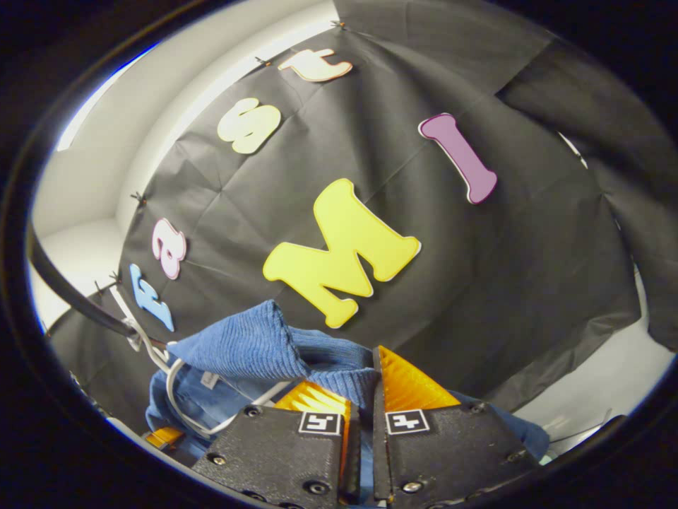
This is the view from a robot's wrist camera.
Out of the point at x=461, y=174 and the point at x=421, y=353, which is closer in? point at x=461, y=174
What's the z-distance of the point at x=248, y=174 from the camera, in cm? 57.1
What distance separates the point at x=259, y=177 from the camera, in cm? 56.6
Which has the larger depth value, the point at x=360, y=199 or the point at x=384, y=389? point at x=360, y=199
Let me know the depth of the point at x=455, y=221. Answer in cm. 51.2
